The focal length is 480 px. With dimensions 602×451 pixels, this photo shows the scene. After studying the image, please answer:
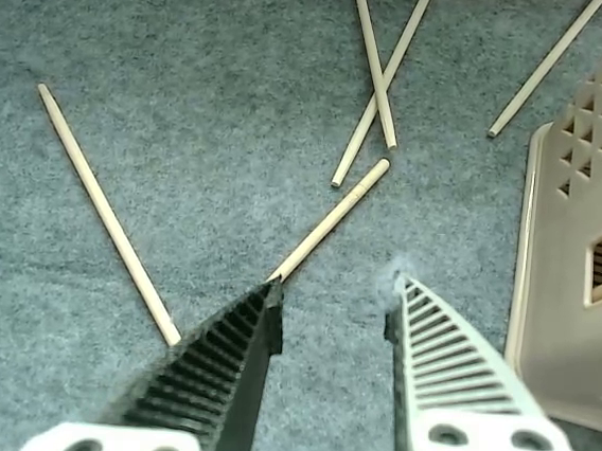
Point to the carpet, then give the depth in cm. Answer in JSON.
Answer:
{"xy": [183, 52], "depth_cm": 26.0}

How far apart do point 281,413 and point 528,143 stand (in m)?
0.176

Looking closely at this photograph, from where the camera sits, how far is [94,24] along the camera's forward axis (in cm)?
26.7

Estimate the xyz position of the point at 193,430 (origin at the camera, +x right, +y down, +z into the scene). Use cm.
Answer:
(-1.8, 3.5, 8.3)

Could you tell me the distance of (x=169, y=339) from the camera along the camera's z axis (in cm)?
19.7

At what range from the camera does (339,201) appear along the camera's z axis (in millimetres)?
225

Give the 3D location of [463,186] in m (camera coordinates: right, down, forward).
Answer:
(0.078, -0.019, 0.230)

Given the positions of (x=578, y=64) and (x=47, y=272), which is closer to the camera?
(x=47, y=272)

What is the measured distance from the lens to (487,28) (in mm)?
270

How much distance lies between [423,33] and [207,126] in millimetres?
133

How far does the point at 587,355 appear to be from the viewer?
0.485 feet

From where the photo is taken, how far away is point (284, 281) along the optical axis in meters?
0.208

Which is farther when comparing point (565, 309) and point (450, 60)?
point (450, 60)

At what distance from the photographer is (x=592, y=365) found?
0.148 metres

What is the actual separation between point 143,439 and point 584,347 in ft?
0.443

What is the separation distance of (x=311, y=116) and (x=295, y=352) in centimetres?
11.8

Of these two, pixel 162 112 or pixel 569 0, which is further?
pixel 569 0

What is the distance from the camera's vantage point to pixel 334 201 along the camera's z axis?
0.225 m
